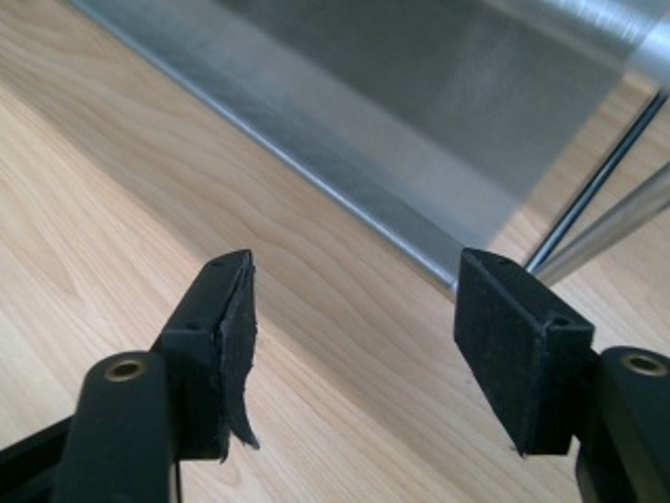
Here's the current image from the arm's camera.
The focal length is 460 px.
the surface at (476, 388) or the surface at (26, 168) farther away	the surface at (26, 168)
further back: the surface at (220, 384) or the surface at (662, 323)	the surface at (662, 323)
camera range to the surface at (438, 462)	0.244 m
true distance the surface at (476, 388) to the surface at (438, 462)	0.045 m
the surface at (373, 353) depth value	0.266 m
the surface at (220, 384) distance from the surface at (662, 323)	0.286 m
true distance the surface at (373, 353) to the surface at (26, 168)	0.277 m
